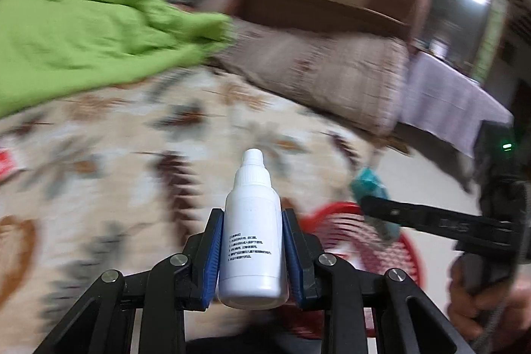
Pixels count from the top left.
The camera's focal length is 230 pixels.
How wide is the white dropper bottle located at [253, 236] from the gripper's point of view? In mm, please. ~26 millimeters
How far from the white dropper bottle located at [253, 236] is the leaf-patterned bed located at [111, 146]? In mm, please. ~337 millimeters
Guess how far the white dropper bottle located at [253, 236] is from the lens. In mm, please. ~92 millimeters
